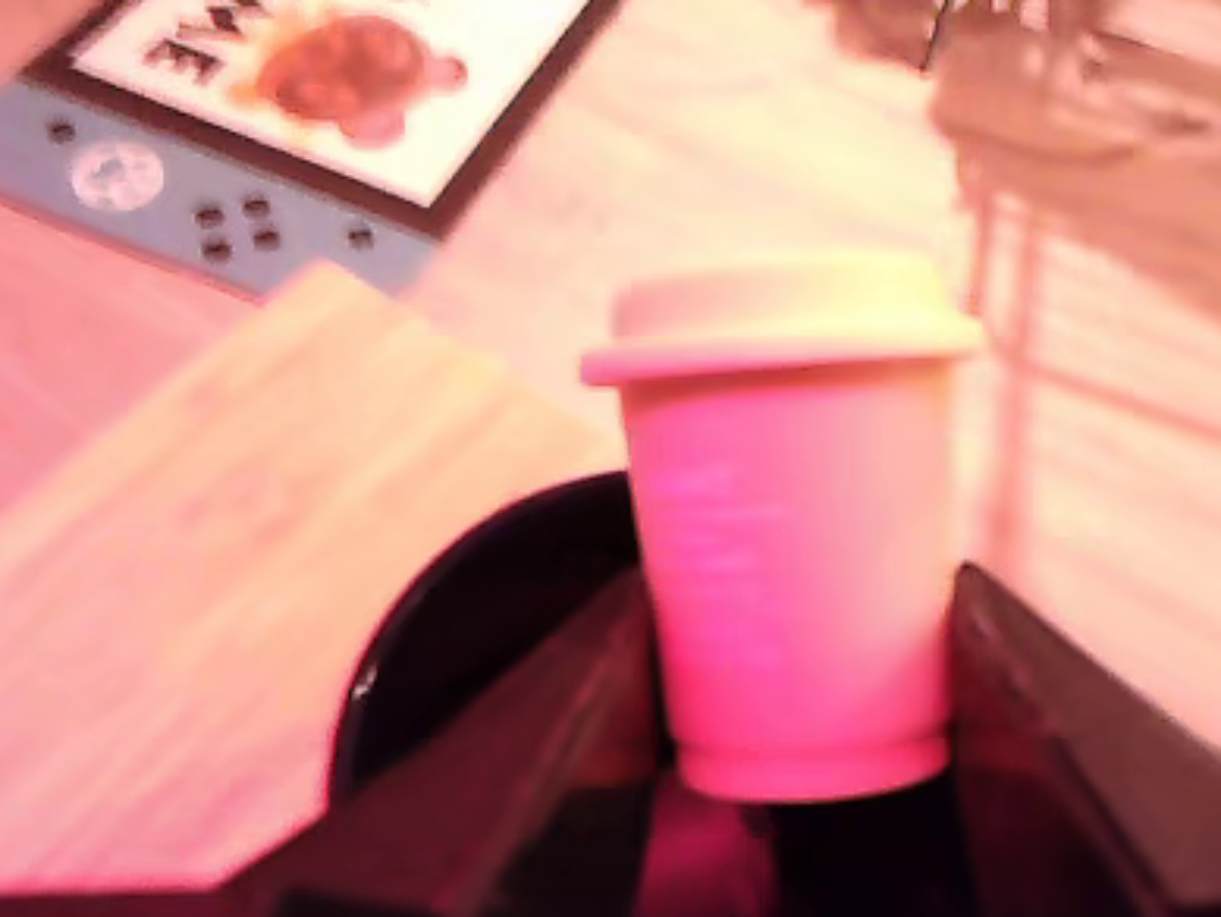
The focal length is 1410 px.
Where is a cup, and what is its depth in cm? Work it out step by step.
Location: (783, 381)
Opposite edges: (772, 259), (826, 799)
Size in pixels = √((826 − 772)² + (799 − 259)²) = 543 px
Physical size ≈ 4.5 cm
Distance = focal length × physical size / size in pixels = 1410 × 4.5 / 543 = 11.7 cm
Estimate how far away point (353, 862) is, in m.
0.081
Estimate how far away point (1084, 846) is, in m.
0.084
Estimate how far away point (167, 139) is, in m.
1.339
